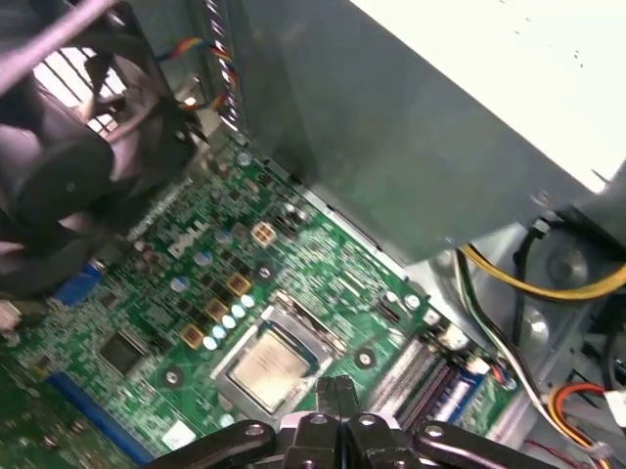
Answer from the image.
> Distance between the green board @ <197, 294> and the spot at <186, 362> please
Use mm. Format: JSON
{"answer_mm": 37}
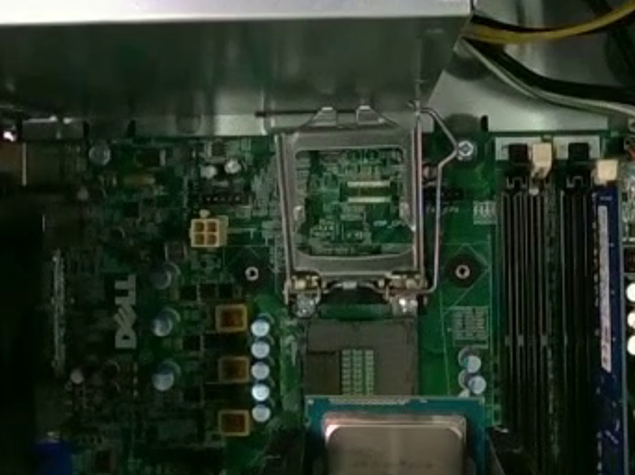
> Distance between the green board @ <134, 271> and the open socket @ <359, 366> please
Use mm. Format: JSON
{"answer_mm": 88}
